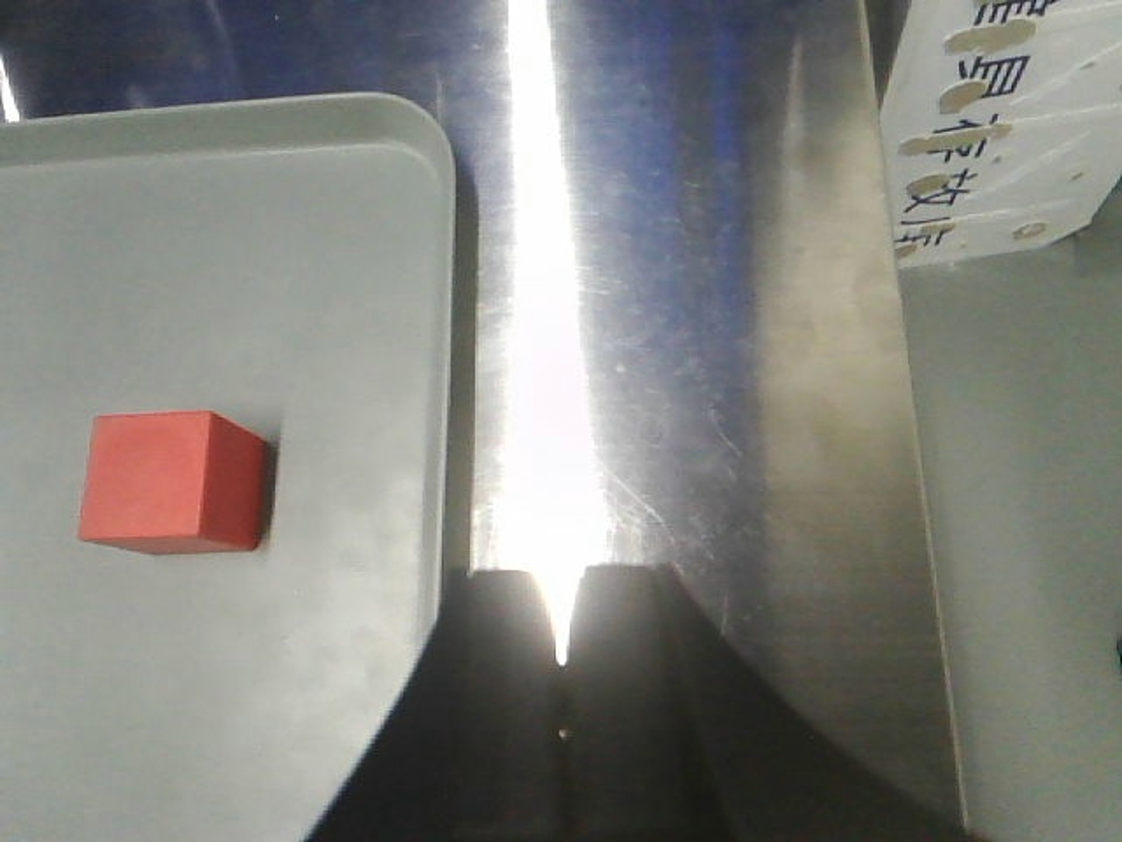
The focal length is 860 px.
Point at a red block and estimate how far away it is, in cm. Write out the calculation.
Position in the image: (172, 478)
Edges: (171, 413), (171, 553)
Span in the image = 553 - 413 = 140 px
Real span ≈ 4.2 cm
Depth = focal length * real span / span in the image = 860 * 4.2 / 140 = 25.8 cm
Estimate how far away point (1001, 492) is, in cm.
99.1
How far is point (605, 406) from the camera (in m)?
0.273
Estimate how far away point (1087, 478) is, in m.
0.977
